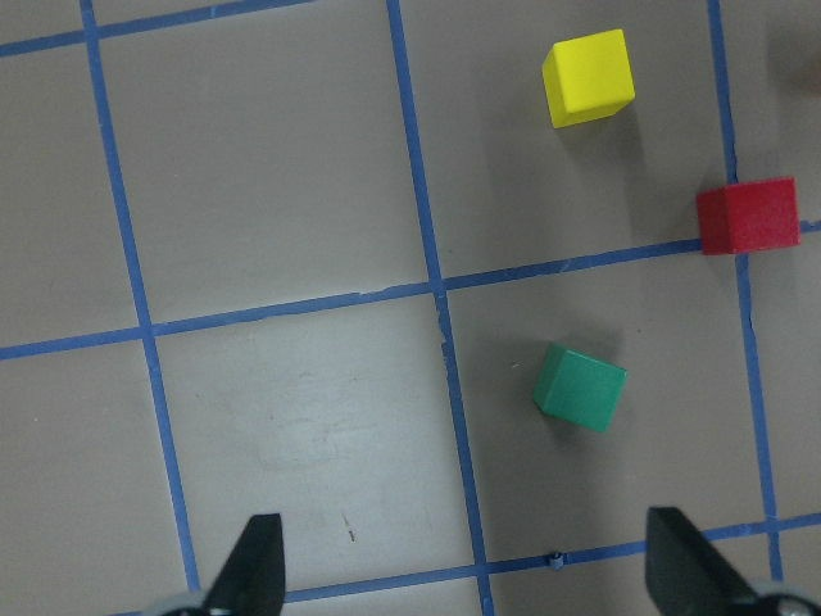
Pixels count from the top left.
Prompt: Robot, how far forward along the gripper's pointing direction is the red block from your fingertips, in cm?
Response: To be level with the red block, the gripper must still advance 27.3 cm.

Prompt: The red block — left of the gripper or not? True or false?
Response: False

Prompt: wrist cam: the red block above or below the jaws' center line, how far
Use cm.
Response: Aligning the fingers with the red block, as seen in the wrist camera, takes a vertical move of 9.3 cm up.

